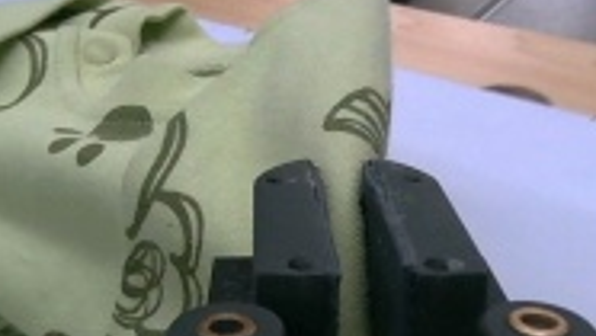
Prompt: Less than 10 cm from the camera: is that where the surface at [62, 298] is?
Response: no

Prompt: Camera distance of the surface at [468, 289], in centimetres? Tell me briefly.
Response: It's about 7.8 cm away.

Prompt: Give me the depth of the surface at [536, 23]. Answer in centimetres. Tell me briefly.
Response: Depth: 184.7 cm.

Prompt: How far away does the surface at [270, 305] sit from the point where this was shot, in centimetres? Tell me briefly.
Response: Estimated at 7.8 cm.

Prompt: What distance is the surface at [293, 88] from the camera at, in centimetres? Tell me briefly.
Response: I'd estimate 11.7 cm.

